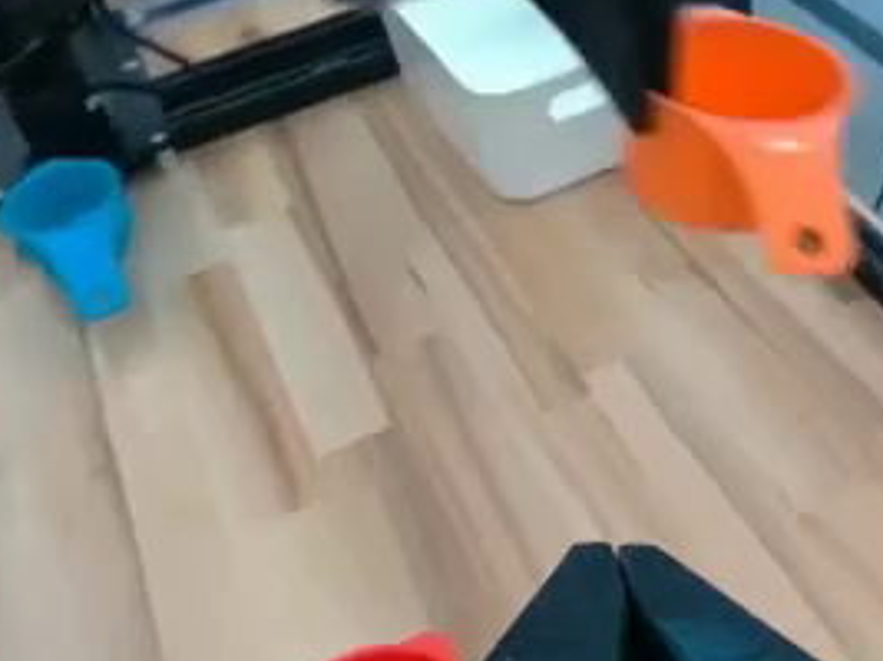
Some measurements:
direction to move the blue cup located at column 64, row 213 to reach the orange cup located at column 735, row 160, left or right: right
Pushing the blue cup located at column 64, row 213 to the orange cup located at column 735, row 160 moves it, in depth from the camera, closer
